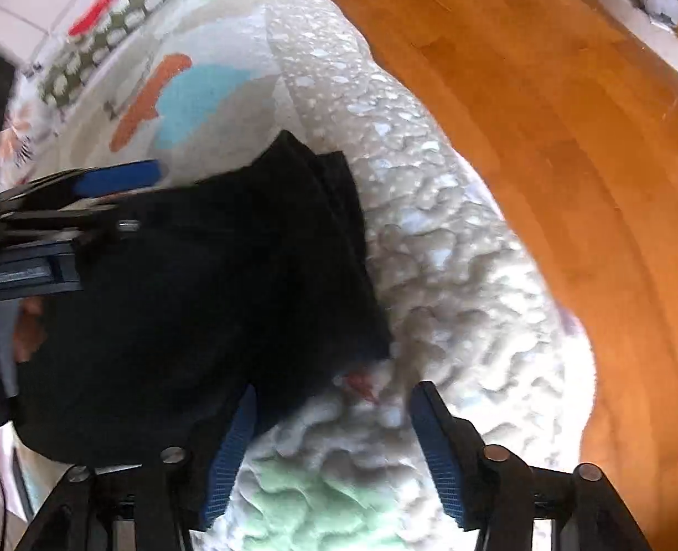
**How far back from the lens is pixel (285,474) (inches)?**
roughly 5.0 inches

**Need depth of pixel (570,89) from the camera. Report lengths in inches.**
roughly 23.5 inches

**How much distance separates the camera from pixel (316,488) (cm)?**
roughly 12.2 centimetres

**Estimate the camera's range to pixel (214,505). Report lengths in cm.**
roughly 6.4 centimetres

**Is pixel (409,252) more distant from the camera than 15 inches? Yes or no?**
no

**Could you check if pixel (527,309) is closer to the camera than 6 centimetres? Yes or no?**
no

